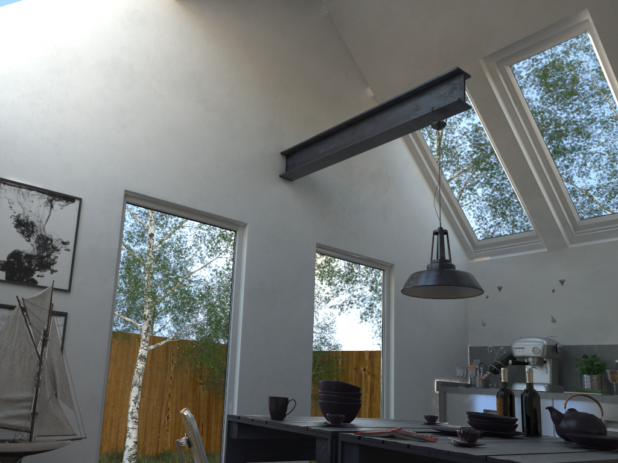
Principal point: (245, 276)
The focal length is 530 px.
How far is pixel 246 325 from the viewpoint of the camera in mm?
3824

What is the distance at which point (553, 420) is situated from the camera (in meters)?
2.51

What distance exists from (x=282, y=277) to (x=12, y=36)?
2.38 m

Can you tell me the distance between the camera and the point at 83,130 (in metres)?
3.29

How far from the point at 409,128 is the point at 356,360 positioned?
2074 millimetres

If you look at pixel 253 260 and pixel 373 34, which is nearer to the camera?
pixel 253 260

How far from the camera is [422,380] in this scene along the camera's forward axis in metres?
4.91

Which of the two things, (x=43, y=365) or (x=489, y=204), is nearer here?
(x=43, y=365)

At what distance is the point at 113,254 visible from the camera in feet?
10.8

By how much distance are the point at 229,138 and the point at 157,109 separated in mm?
600

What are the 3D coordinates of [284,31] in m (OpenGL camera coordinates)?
(0.36, 2.06, -4.43)

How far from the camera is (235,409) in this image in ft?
12.1

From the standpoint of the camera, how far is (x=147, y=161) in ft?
11.6

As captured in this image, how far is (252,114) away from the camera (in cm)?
411

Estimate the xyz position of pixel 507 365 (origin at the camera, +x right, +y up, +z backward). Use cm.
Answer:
(238, -80, -478)

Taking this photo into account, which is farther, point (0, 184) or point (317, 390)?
point (317, 390)

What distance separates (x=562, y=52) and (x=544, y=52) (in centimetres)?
12

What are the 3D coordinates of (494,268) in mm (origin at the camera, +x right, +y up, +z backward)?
(2530, 80, -5324)

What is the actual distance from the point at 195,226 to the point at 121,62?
1.19 m

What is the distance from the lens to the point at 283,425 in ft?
7.85

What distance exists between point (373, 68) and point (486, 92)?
1.03 meters

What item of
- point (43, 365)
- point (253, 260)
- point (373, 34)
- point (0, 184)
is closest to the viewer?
point (43, 365)

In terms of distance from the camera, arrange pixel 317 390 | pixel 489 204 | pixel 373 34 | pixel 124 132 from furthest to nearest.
pixel 489 204 > pixel 373 34 > pixel 317 390 > pixel 124 132
